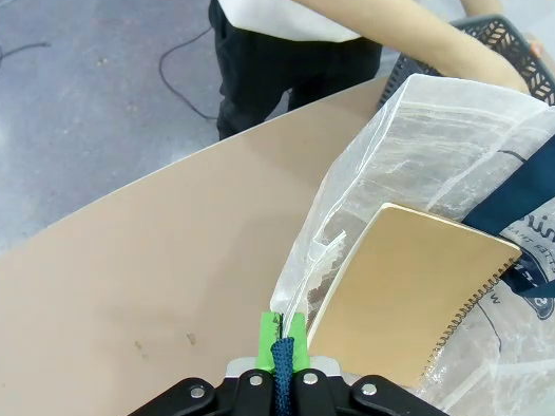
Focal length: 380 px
> What's the distance from my viewpoint to point <12, 109>? Use inches. Digits only.
54.3
> Tell me which of point <301, 383> and point <45, 138> sits nearer to the lens.
point <301, 383>
> Depth check: which is nearer the camera, point <164, 240> or point <90, 78>?
point <164, 240>
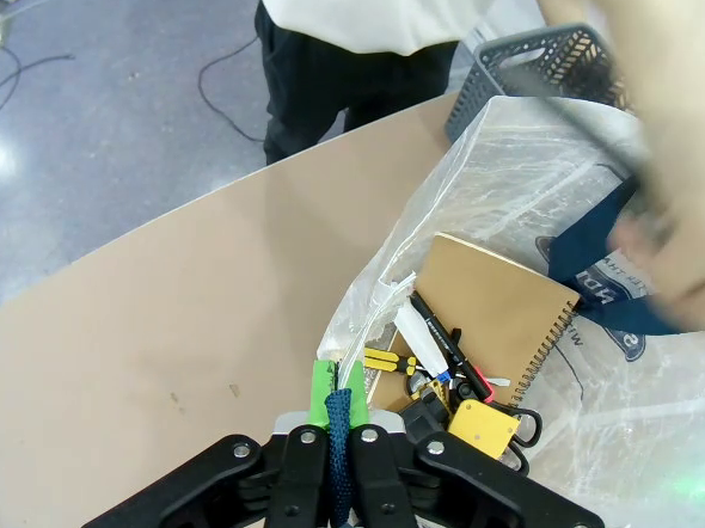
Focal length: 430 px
> What's the distance from my viewpoint to the dark blue strap at <342, 460>? Use inches. Digits only.
4.2
> Tell me which of point <185, 448> and point <564, 258> sits nearer to the lens.
point <564, 258>
> Depth check: which is nearer the camera, point <558, 366> or point <114, 106>?
point <558, 366>
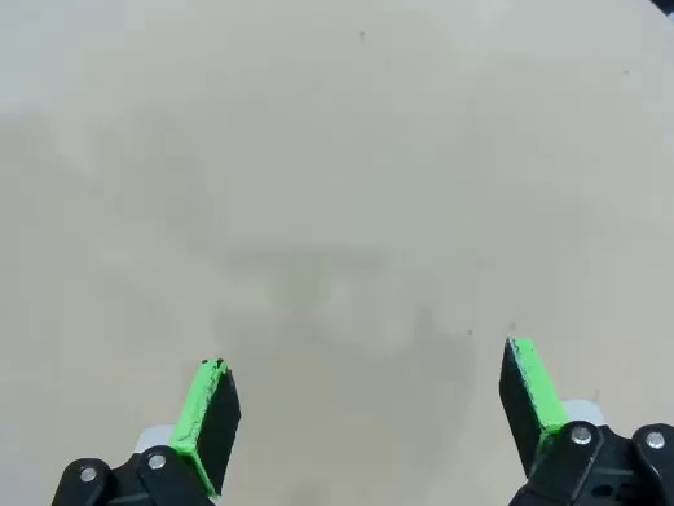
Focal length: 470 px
> What's the distance from my viewpoint to point <136, 118>? Use inches. Digits only.
10.0
> Tell me which of point <621, 88> and point <40, 368> sits nearer to the lens.
point <40, 368>
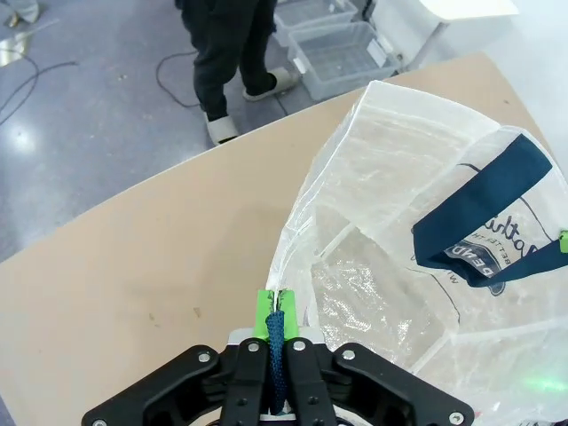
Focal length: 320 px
> What's the distance from my viewpoint to the dark blue strap handle at <276, 341>? Use inches. Digits only.
4.5
> Tell me which of point <148, 54> and point <155, 197> sits nearer to the lens.
point <155, 197>
